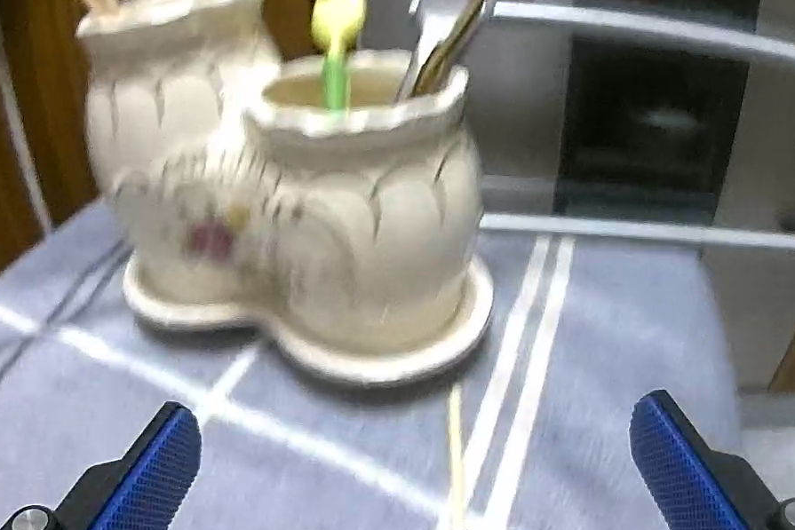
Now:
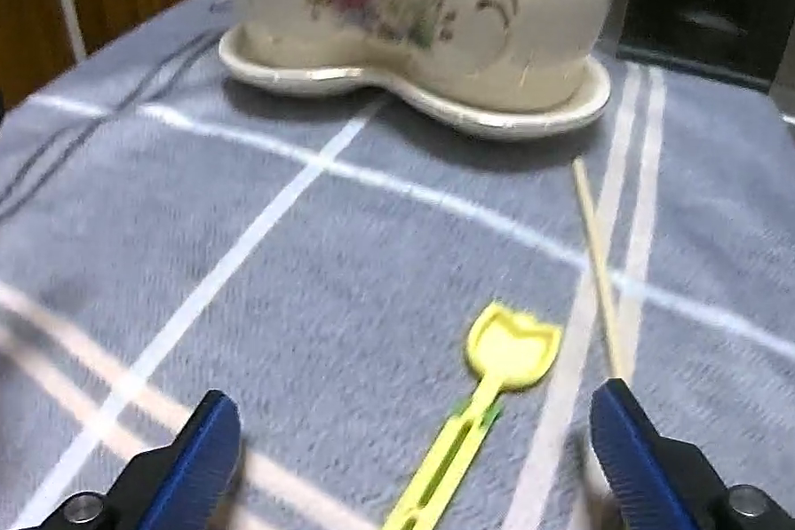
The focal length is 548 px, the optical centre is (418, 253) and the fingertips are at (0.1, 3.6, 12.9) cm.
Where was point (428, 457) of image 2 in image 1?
out of view
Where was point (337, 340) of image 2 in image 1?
out of view
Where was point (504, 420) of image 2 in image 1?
out of view
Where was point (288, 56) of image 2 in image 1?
[182, 289]
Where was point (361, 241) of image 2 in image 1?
[238, 492]
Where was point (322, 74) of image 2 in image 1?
[208, 314]
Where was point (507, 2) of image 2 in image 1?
[346, 270]
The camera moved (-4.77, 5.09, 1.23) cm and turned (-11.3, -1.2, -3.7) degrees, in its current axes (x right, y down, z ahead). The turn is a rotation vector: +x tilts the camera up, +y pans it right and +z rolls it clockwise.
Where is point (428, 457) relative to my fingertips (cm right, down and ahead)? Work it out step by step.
Same point in image 1: out of view, so can't triangulate
Estimated depth ≈ 12.4 cm
Right of the camera ≈ 0.3 cm
Down from the camera ≈ 4.9 cm
From the fingertips = (right, down, depth) - fingertips = (0.3, 4.9, 12.4) - (0.1, 3.6, 12.9) = (0.2, 1.3, -0.5) cm
Between the fingers? maybe
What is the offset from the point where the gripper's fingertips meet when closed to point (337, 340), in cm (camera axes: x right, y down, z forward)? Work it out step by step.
Same point in image 1: out of view, so can't triangulate
Estimated depth ≈ 15.4 cm
Right of the camera = (x - centre x) * depth / focal length = (337 - 418) * 15.4 / 548 = -2.3 cm
Down from the camera = (y - centre y) * depth / focal length = (340 - 253) * 15.4 / 548 = 2.4 cm
From the fingertips = (right, down, depth) - fingertips = (-2.3, 2.4, 15.4) - (0.1, 3.6, 12.9) = (-2.4, -1.2, 2.5) cm
Between the fingers? no
